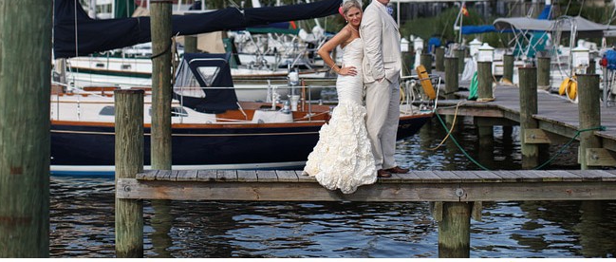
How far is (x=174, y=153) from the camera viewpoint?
1751 centimetres

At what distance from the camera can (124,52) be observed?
1225 inches

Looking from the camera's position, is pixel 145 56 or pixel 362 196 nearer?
pixel 362 196

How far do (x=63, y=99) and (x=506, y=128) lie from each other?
34.4 ft

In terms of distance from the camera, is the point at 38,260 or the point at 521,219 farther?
the point at 521,219

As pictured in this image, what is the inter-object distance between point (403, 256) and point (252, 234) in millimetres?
2164

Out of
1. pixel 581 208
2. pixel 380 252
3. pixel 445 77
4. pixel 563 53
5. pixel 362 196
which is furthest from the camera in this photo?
pixel 563 53

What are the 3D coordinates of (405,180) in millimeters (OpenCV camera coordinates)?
(909, 464, 10142)

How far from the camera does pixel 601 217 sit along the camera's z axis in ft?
48.8

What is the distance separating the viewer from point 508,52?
34.5 metres

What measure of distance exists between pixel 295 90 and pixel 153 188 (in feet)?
39.8

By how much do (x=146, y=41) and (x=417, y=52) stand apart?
17.2 meters

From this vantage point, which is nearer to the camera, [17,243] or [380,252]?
[17,243]

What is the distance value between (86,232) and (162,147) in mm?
1451

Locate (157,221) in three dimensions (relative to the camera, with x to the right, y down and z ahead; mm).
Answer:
(-2008, 1207, 14395)

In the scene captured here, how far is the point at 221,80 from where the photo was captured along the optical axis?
1785cm

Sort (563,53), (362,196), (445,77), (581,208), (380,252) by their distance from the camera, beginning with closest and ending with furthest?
(362,196) < (380,252) < (581,208) < (445,77) < (563,53)

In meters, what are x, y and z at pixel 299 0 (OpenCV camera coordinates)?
(-0.32, -4.92, 41.01)

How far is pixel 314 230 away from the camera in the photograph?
1405cm

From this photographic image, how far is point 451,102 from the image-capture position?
21.2 meters

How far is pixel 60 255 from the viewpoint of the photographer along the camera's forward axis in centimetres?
1235

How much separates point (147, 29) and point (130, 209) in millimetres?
6949

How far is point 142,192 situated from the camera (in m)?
10.3
